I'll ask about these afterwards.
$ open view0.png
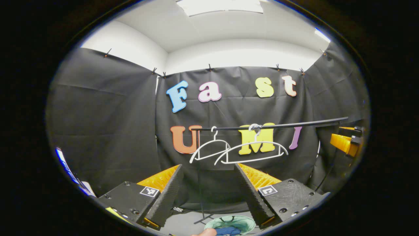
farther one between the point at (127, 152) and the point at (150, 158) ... point at (150, 158)
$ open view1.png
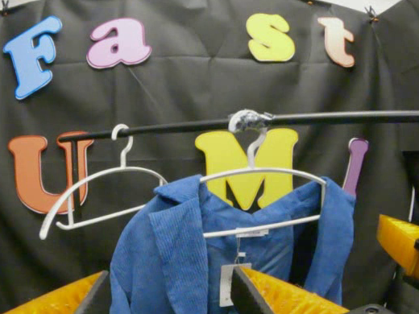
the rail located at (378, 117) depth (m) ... 0.266
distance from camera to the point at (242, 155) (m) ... 0.795
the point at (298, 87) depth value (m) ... 0.860
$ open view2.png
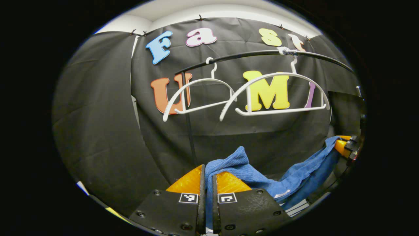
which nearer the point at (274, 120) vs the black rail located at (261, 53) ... black rail located at (261, 53)
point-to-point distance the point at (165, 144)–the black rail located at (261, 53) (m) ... 0.821
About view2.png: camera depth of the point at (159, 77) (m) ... 0.596
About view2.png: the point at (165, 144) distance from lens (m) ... 0.726
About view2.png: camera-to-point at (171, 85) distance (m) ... 0.605
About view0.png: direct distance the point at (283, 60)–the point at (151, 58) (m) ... 2.814
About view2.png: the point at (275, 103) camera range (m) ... 0.589
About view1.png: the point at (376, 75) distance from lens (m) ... 0.923
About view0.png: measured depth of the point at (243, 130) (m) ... 0.845
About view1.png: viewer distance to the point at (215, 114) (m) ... 0.784
